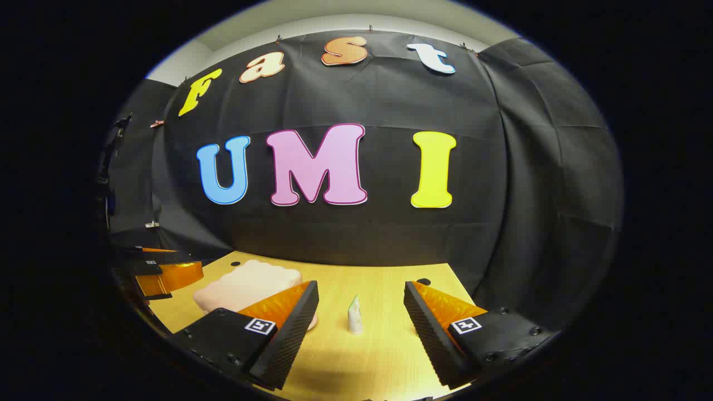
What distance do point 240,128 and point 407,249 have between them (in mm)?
864

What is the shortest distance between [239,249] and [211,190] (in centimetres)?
37.5

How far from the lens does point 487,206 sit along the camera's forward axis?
60.6cm

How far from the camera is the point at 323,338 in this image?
329mm

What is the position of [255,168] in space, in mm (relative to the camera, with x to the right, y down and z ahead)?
(-380, -158, 576)

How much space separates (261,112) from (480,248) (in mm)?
1125

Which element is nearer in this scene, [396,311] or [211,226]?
[396,311]

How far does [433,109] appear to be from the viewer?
53.3 centimetres

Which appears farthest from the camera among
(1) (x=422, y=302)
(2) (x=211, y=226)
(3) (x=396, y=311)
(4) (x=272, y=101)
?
(2) (x=211, y=226)

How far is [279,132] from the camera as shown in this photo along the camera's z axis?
21.41 inches

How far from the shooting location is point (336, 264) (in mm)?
737

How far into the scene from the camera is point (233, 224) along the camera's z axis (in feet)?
2.20

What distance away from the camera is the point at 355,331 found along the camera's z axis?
339 mm

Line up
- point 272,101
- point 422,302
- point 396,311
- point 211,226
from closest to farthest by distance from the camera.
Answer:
1. point 422,302
2. point 396,311
3. point 272,101
4. point 211,226

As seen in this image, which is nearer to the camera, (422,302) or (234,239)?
(422,302)

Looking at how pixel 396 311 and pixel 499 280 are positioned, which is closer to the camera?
pixel 396 311

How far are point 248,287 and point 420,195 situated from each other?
633mm

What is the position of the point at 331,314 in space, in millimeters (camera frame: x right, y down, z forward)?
(-77, 370, 435)

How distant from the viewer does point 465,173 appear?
58.2 cm

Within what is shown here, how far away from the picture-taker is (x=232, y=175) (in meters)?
0.57

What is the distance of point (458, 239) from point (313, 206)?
601 millimetres

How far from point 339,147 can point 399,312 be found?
24.40 inches

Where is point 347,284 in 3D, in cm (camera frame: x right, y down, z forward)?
(-3.6, 33.2, 60.4)
